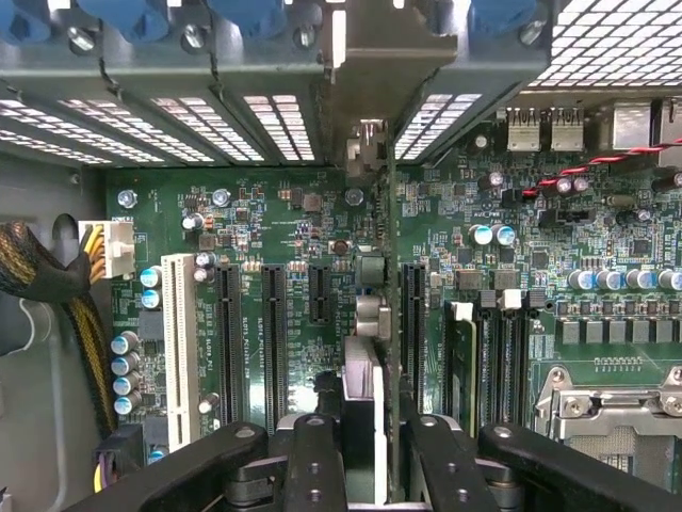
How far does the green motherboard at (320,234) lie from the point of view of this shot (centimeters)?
roughly 18.6 centimeters
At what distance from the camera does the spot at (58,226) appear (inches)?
roughly 6.6 inches
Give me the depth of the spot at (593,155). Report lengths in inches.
roughly 6.7 inches
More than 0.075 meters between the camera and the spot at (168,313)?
yes
